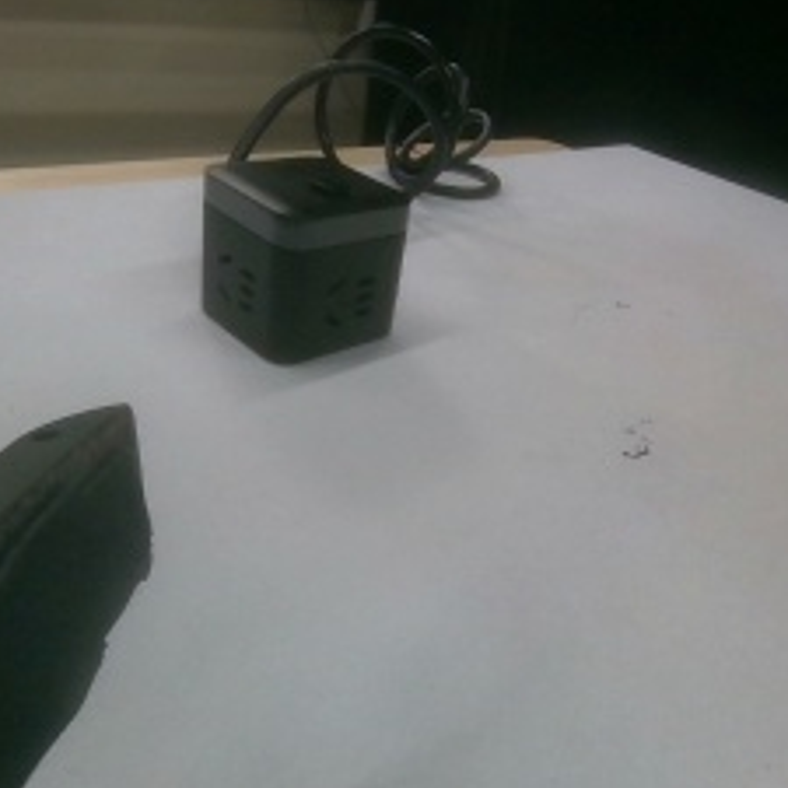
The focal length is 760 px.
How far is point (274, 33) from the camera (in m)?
1.626
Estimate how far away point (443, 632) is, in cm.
18.1
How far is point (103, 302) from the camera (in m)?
0.294
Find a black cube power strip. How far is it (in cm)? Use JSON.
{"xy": [302, 218], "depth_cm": 24.9}
